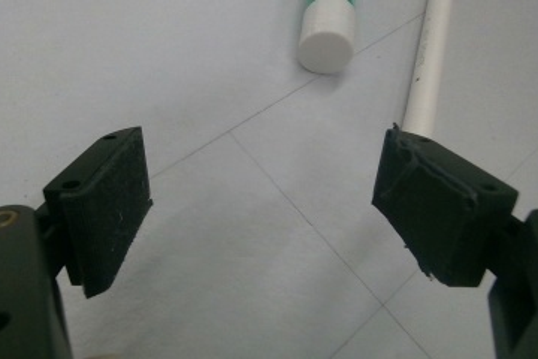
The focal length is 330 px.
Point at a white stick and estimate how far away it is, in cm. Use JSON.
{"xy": [419, 115], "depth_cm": 14.4}
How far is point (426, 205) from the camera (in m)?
0.079
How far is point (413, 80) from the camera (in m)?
0.158
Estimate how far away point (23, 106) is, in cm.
14.4
